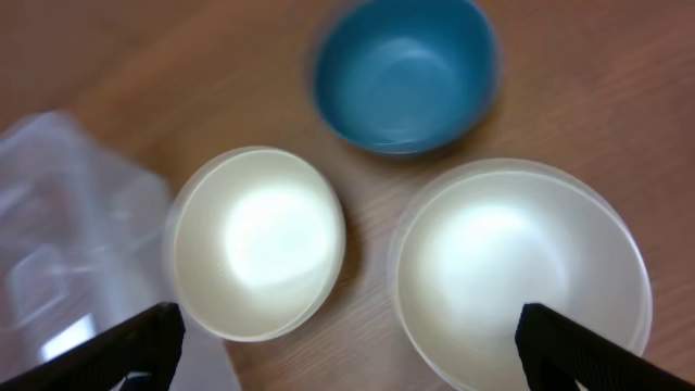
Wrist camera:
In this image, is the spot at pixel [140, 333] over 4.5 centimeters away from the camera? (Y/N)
Y

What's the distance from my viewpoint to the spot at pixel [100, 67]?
roughly 50.2 centimeters

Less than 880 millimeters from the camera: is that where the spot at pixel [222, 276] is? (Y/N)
Y

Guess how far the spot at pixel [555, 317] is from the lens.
roughly 8.0 centimeters

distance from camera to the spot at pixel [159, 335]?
roughly 8.7 centimeters

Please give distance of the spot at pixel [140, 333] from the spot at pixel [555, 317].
roughly 9.5 centimeters

